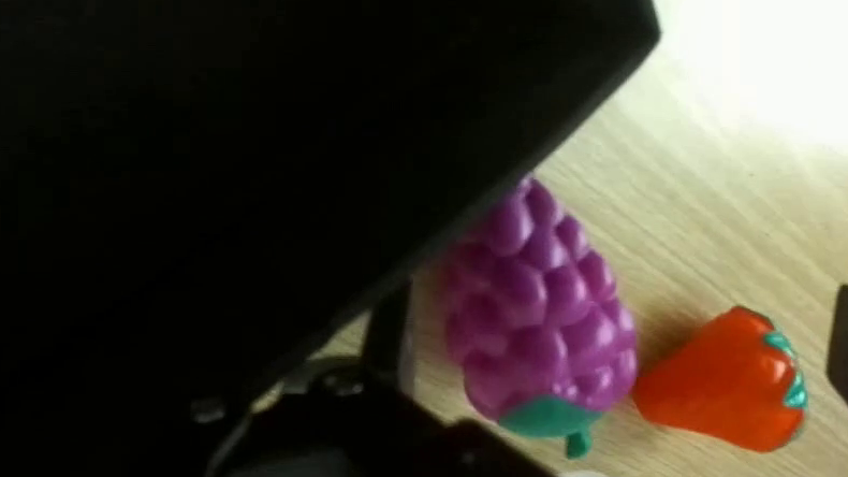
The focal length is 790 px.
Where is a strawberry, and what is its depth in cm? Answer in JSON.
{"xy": [725, 387], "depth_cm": 23.6}
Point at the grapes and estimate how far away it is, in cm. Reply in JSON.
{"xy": [542, 312], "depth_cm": 18.2}
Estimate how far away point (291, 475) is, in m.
0.11
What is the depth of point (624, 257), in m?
0.24
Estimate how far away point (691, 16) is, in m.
0.24
